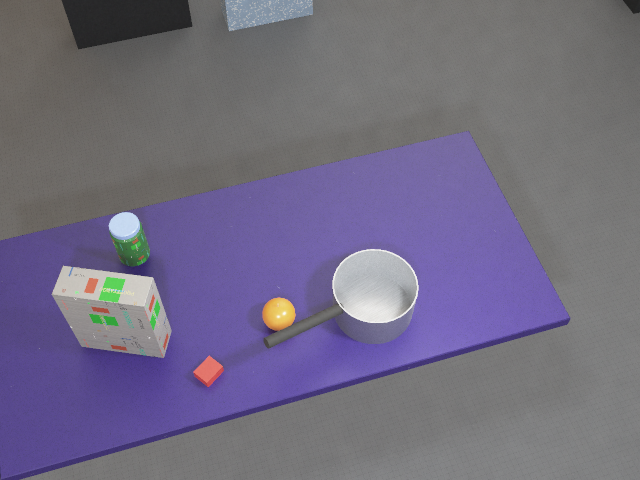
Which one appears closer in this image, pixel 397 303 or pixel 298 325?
pixel 298 325

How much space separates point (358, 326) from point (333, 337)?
82mm

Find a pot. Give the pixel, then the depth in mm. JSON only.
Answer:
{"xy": [366, 297], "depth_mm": 1628}

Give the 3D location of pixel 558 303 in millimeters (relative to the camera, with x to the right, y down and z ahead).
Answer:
(497, 132, 1624)

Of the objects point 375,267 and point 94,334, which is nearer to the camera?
point 94,334

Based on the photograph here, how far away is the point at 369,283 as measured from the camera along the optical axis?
1647mm

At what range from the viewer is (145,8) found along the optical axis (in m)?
3.27

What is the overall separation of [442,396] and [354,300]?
0.96m

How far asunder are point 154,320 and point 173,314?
0.508ft

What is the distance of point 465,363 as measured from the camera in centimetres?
251.5

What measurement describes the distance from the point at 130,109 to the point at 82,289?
1.88 m

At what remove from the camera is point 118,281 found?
1.41 metres

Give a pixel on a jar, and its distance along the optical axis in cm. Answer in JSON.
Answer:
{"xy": [129, 239], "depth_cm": 159.4}

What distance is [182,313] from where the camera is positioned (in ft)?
5.29

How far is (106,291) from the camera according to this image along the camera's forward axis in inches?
55.00

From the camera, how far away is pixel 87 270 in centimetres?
142.2

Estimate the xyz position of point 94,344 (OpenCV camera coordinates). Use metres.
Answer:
(-0.449, 0.208, 1.550)

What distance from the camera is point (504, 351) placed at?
8.329ft

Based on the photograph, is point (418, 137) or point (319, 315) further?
point (418, 137)
